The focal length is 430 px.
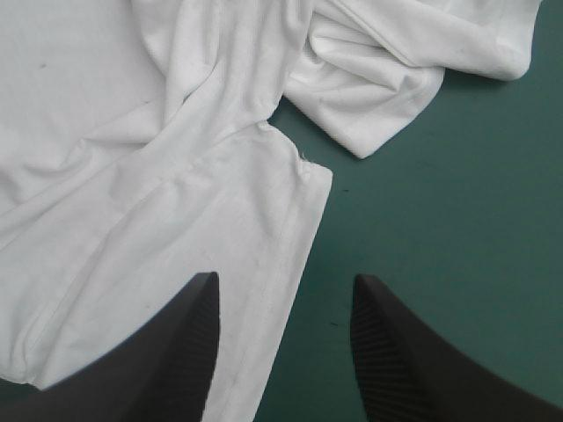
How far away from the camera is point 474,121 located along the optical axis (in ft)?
0.971

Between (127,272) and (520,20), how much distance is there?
1.037 feet

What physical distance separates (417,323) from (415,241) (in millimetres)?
209

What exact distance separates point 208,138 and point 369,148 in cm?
10.8

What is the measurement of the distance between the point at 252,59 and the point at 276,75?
2.0 centimetres

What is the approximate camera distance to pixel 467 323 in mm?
288

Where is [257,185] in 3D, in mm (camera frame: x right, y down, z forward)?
(-16, -3, 294)

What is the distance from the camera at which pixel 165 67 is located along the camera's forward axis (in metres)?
0.288

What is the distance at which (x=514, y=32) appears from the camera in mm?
299

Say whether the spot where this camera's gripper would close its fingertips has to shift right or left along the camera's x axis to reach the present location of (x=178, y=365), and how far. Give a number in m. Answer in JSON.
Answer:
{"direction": "left", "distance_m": 0.020}

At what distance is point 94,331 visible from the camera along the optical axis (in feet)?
0.944

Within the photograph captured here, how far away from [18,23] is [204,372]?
29.6cm

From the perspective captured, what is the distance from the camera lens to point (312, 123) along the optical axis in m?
0.299

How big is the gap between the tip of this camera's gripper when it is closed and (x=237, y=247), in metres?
0.173

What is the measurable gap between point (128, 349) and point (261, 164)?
217 millimetres

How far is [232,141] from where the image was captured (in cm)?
29.1

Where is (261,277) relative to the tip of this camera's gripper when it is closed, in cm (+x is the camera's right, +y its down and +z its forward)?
(-1.4, 2.6, 16.8)

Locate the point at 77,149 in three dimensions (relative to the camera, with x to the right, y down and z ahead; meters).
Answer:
(-0.136, -0.028, 0.295)

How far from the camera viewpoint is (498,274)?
290 millimetres

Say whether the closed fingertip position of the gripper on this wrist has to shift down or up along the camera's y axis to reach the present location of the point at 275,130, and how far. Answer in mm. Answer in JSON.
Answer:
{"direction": "up", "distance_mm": 73}

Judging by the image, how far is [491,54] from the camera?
11.63 inches

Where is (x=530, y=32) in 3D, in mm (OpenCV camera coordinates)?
(170, -108, 299)
